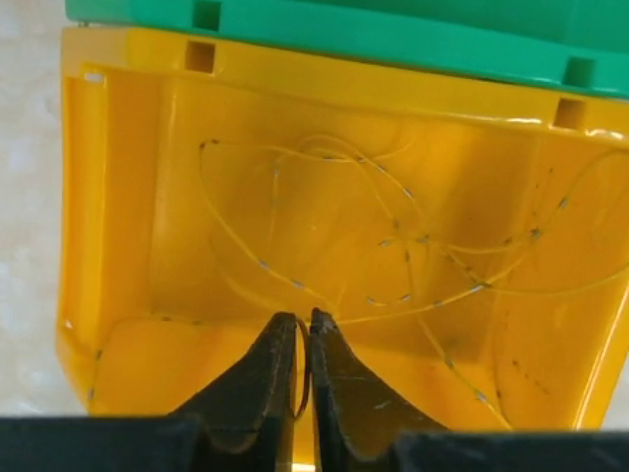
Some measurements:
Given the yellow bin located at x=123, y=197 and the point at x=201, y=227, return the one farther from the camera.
point at x=201, y=227
